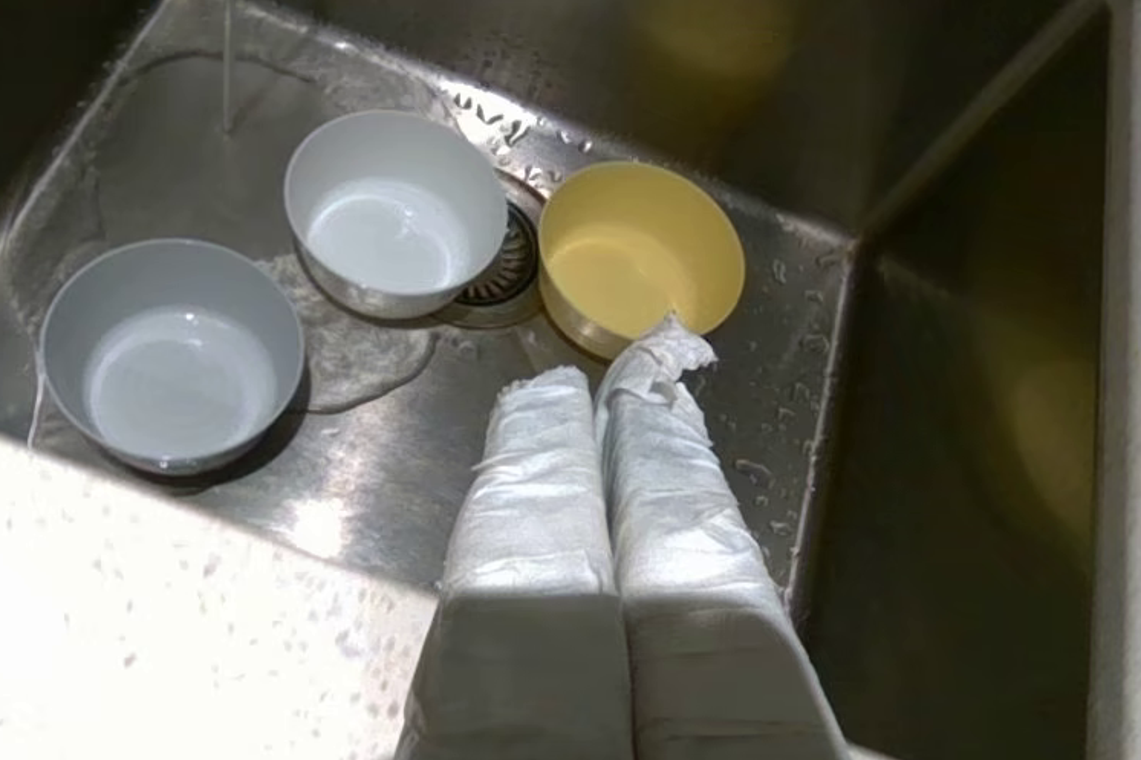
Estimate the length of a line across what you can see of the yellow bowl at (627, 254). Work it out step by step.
Actual span ~ 11.1 cm
Opposite edges: (544, 277), (732, 226)
Apparent span = sqrt((732 - 544)**2 + (277 - 226)**2) = 195 px
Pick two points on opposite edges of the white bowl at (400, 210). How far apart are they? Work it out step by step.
Actual span ~ 11.8 cm
Opposite edges: (296, 242), (497, 181)
Apparent span = sqrt((497 - 296)**2 + (242 - 181)**2) = 210 px
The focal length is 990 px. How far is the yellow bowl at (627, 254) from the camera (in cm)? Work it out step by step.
Depth = focal length * actual span / apparent span = 990 * 11.1 / 195 = 56.4 cm
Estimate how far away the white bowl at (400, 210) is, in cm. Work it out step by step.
Depth = focal length * actual span / apparent span = 990 * 11.8 / 210 = 55.6 cm
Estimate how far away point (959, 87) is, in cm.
52.7
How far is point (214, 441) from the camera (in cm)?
49.5
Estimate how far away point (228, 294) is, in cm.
51.4
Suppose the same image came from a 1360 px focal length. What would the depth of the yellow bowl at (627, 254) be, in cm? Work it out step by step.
Depth = focal length * actual span / apparent span = 1360 * 11.1 / 195 = 77.4 cm
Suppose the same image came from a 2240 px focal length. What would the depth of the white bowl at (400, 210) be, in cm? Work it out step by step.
Depth = focal length * actual span / apparent span = 2240 * 11.8 / 210 = 125.9 cm
